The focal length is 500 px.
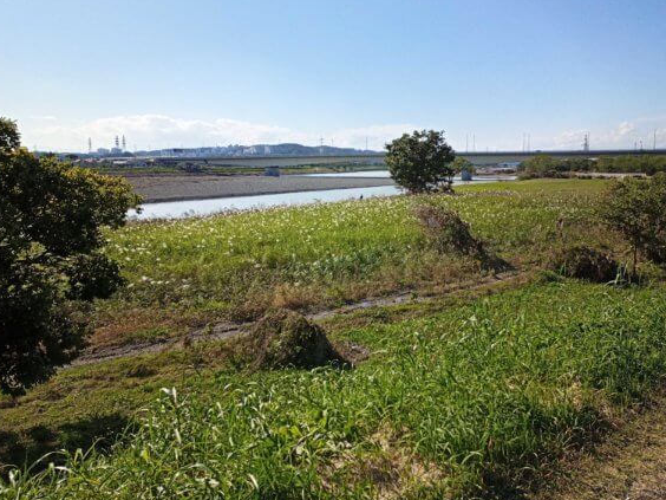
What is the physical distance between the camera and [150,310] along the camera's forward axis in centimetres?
1333

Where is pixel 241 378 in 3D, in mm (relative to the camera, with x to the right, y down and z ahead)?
(-1486, 2100, 8379)

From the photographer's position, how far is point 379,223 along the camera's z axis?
25433 millimetres

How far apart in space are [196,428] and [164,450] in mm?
393

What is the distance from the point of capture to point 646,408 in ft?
17.8

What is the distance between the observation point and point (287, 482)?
3689mm

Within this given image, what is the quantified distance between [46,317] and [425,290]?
33.0ft

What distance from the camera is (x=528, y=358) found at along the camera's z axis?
5948 mm

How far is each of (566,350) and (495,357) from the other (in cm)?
95

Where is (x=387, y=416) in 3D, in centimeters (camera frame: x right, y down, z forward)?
(54, 161, 489)

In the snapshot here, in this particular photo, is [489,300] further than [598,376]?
Yes

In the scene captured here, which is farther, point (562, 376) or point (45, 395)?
point (45, 395)

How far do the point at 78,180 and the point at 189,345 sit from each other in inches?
158

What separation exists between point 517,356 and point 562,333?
1252 millimetres

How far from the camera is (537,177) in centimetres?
7364

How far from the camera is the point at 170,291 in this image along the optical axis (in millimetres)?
14622

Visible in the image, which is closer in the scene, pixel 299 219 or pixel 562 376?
pixel 562 376

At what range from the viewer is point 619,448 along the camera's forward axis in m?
4.70

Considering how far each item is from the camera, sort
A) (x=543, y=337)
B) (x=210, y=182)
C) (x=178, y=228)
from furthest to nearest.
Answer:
(x=210, y=182)
(x=178, y=228)
(x=543, y=337)

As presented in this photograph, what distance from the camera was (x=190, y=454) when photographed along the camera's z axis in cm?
416

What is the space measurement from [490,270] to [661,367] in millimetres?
11000

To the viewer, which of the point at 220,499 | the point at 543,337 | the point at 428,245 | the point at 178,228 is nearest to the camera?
the point at 220,499

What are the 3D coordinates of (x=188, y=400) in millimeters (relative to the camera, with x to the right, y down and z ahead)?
(-1730, 1798, 6203)
